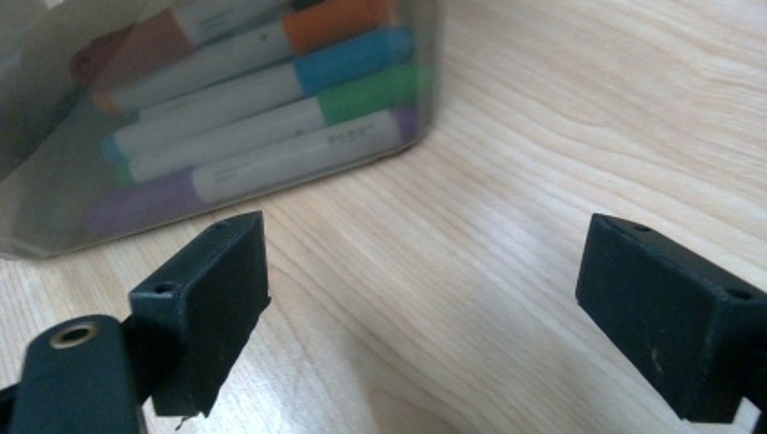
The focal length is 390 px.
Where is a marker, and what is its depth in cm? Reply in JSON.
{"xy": [359, 140], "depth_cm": 15.7}
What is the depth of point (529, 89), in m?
0.17
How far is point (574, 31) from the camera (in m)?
0.19
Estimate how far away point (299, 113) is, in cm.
15.9
